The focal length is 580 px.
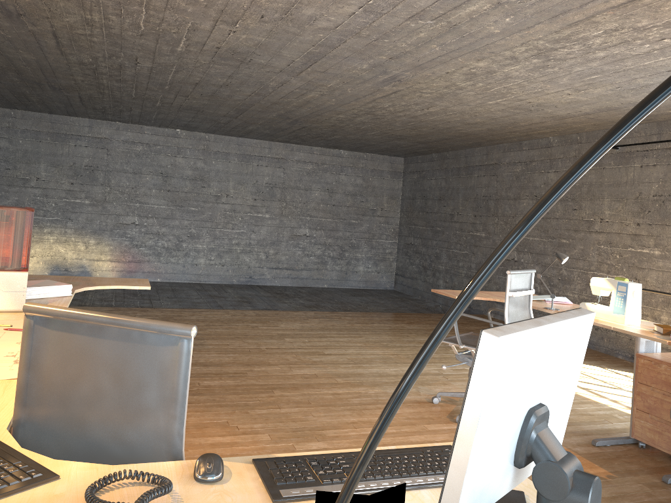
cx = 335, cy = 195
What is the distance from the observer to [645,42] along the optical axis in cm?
364

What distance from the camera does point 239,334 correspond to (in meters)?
5.84

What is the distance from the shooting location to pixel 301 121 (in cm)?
789

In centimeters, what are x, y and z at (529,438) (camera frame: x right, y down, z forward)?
(33, 41, 99)

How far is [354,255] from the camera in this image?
1101cm

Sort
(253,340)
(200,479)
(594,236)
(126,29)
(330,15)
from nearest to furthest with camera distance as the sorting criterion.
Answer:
(200,479), (330,15), (126,29), (253,340), (594,236)

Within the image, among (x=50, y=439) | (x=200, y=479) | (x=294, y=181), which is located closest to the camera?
(x=200, y=479)

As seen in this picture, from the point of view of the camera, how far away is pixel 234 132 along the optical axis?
380 inches

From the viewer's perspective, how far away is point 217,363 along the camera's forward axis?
470cm

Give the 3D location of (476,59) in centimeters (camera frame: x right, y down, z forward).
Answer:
(105, -101, 429)

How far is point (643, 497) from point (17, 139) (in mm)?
9267

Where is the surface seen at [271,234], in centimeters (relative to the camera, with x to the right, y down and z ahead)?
(-115, 71, 1045)

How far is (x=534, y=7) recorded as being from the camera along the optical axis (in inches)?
126

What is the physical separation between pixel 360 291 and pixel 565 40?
7.46m

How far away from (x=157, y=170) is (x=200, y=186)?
75 cm

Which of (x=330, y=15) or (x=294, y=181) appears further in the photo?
(x=294, y=181)

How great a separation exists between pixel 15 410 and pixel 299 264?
9318mm

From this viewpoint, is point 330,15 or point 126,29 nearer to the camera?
point 330,15

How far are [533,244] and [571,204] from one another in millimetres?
829

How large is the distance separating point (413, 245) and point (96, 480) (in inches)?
386

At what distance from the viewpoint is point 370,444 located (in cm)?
67

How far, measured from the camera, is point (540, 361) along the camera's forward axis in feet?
3.26

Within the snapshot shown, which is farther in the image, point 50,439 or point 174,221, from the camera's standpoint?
point 174,221
